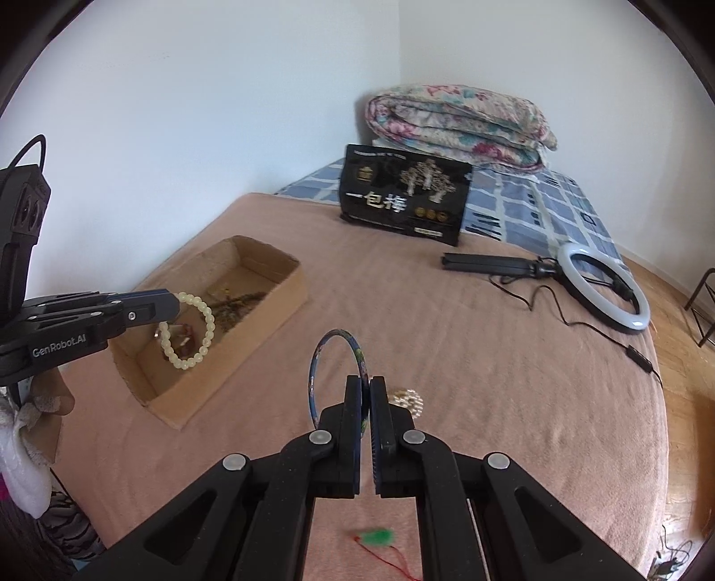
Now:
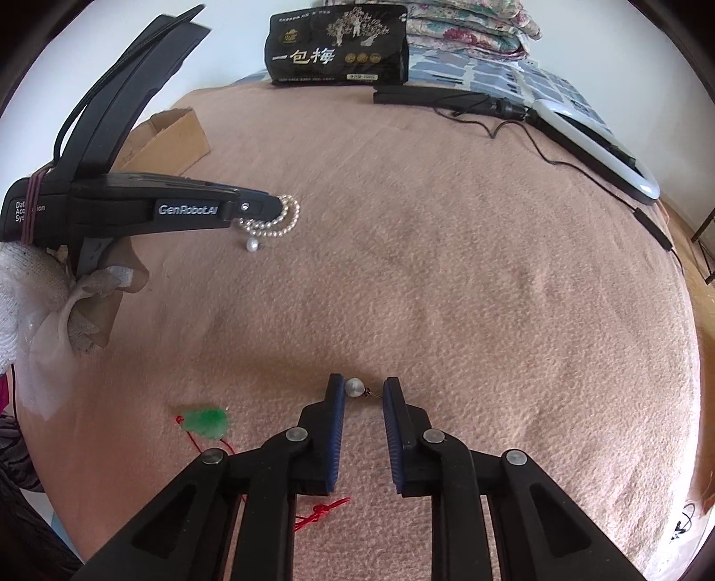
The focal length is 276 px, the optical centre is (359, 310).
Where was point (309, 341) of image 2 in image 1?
hidden
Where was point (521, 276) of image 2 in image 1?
[547, 434]
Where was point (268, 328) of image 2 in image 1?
hidden
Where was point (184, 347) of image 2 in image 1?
hidden
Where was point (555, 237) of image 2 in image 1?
[568, 400]
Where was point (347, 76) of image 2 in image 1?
[415, 229]
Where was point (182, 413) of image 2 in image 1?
[358, 534]
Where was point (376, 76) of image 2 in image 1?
[441, 233]
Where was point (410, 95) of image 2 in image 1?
[471, 264]
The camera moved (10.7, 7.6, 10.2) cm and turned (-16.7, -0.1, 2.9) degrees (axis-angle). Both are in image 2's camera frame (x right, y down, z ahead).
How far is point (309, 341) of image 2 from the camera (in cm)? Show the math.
In image 1: hidden, so can't triangulate
Estimated depth ≈ 14.1 cm
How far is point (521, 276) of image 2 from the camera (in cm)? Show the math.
In image 1: (547, 434)
Lens distortion: too large to triangulate
Estimated depth ≈ 15.2 cm
